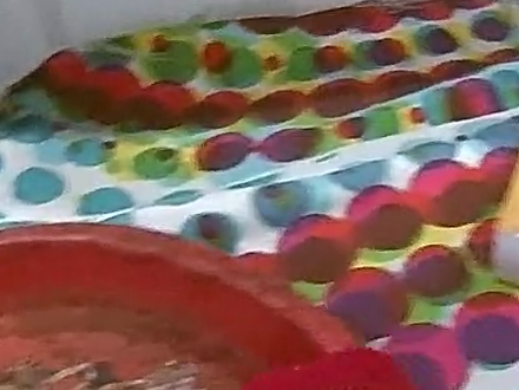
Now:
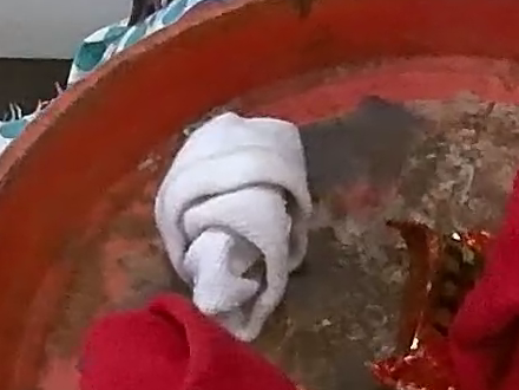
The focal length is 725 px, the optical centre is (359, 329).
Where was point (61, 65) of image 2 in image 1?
out of view
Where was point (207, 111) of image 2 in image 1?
out of view
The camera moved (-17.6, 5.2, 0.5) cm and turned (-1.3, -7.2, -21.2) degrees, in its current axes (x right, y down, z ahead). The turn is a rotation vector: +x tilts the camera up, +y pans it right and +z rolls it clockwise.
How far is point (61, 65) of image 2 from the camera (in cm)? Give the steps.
Match in image 1: out of view, so can't triangulate
Depth ≈ 51.9 cm
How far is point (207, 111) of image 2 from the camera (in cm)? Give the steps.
Match in image 1: out of view, so can't triangulate
Depth ≈ 25.9 cm
